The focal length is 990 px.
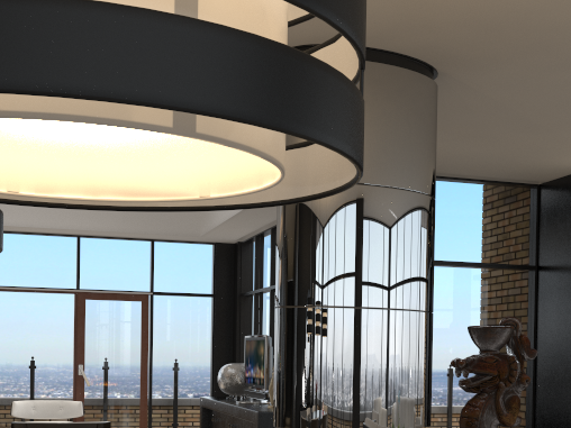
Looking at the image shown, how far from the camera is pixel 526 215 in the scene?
8.41 metres

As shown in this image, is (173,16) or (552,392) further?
(552,392)

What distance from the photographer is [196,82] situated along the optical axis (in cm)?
71

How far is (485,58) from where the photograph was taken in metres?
5.04

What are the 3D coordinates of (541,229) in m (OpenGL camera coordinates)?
(2.15, -0.12, -8.31)

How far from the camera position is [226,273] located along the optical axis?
13.5 meters

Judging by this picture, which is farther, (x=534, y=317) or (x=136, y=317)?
(x=136, y=317)

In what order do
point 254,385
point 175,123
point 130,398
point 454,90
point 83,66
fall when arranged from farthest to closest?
1. point 130,398
2. point 254,385
3. point 454,90
4. point 175,123
5. point 83,66

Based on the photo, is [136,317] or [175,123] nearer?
[175,123]

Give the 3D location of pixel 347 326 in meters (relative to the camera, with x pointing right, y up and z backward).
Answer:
(0.30, -0.53, -4.73)

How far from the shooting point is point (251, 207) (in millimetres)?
1145

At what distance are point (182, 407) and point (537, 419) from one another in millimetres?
6240

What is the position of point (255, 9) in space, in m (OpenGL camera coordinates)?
(-0.02, 0.17, -0.86)

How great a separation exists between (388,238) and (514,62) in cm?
111

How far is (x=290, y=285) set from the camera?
4.81m

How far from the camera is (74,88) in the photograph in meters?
0.68

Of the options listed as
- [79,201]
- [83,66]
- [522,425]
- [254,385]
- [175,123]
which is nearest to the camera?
[83,66]

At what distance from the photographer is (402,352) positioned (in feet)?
15.9

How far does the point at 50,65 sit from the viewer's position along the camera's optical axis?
2.23 feet

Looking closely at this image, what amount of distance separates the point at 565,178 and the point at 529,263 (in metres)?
0.81

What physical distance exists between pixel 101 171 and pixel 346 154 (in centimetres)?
25

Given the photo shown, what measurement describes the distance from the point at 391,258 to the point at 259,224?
669 cm

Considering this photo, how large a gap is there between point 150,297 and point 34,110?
12.7m
